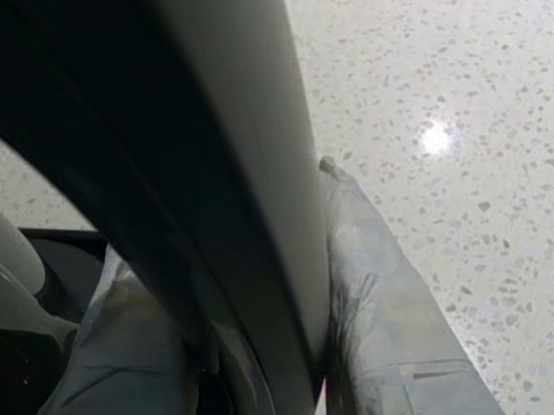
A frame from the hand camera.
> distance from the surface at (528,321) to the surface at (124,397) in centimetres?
20.3 centimetres
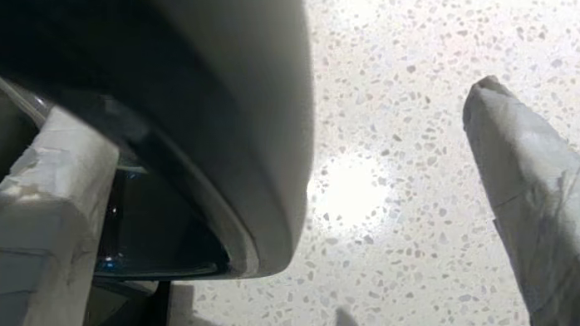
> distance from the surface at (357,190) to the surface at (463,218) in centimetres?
4.7 centimetres
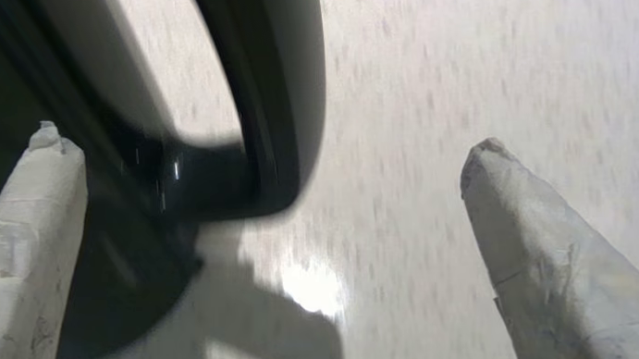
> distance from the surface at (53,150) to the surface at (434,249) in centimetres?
19.1 centimetres
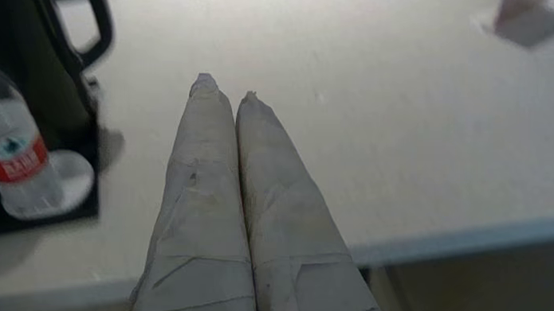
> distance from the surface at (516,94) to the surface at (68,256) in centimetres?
54.1 centimetres
